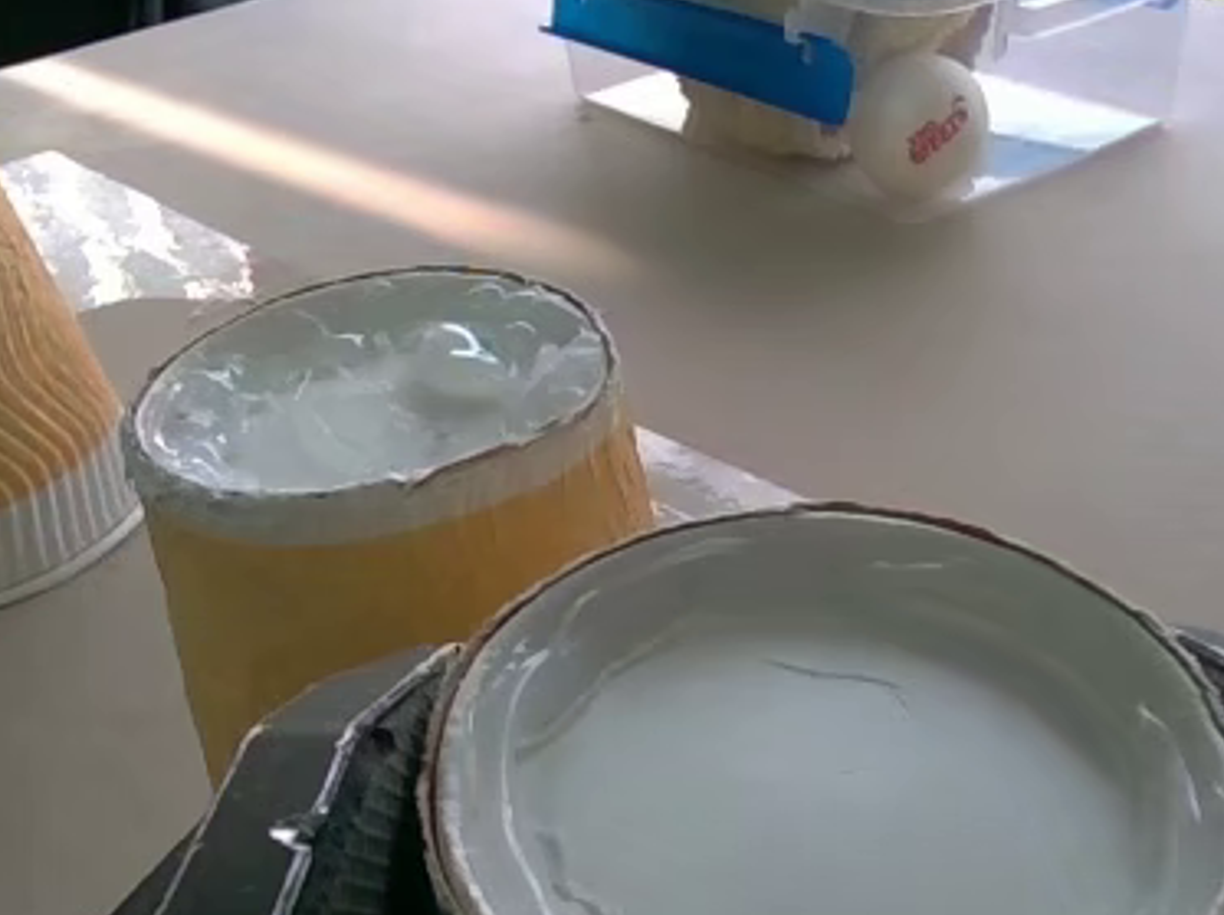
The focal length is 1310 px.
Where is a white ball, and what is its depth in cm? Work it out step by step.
Location: (920, 113)
Edge pixels: (917, 54), (917, 198)
Span in the image = 198 − 54 = 144 px
True span ≈ 3.9 cm
Depth = focal length × true span ÷ span in the image = 1310 × 3.9 ÷ 144 = 35.5 cm
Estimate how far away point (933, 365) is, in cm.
29.9
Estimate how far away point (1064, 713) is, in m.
0.086
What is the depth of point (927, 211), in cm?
36.9
